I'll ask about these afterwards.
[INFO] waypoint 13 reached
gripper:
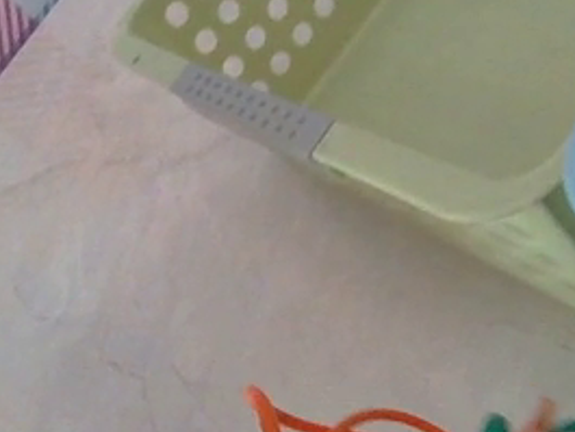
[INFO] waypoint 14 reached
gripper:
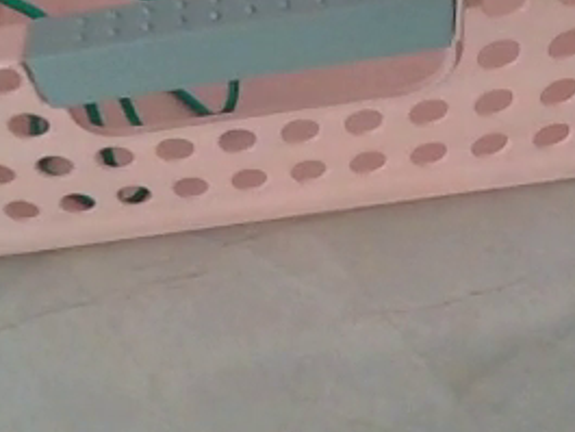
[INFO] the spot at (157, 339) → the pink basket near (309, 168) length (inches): 2
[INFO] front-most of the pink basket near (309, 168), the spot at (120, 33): spot at (120, 33)
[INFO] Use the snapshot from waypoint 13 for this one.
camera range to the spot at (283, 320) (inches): 12
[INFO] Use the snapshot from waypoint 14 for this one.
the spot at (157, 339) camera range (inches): 8
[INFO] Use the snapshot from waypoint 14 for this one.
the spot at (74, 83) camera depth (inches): 6
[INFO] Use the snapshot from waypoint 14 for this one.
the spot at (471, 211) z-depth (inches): 9
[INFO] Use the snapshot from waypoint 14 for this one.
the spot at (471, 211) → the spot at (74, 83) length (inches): 4
